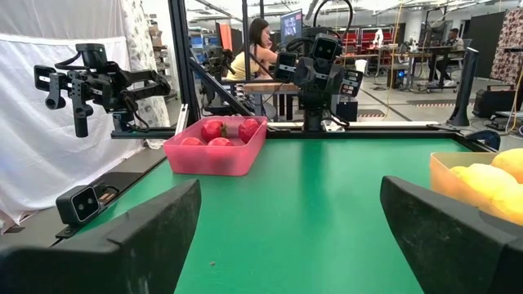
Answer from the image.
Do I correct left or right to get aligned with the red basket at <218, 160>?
left
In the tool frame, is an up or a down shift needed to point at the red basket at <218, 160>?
down
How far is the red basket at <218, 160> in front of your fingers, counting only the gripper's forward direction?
16.0 inches
